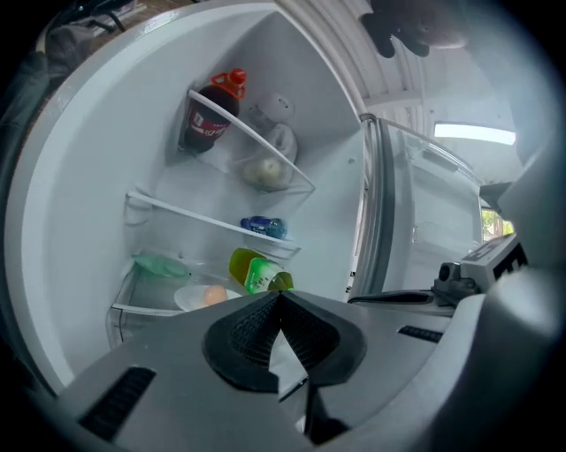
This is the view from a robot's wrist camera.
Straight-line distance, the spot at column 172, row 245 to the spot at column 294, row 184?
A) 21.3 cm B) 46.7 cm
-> B
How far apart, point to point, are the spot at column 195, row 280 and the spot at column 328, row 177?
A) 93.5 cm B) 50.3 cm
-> B
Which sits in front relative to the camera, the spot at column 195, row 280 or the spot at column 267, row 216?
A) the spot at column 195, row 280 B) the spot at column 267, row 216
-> A
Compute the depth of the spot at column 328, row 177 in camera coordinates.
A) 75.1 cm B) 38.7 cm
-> B
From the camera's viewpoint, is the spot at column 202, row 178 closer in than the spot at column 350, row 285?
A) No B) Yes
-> A
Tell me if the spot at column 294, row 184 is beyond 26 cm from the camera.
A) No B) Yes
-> B
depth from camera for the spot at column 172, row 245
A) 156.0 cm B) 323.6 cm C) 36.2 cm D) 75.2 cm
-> C
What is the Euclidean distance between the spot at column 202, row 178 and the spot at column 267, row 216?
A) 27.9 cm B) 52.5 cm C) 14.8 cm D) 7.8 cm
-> A
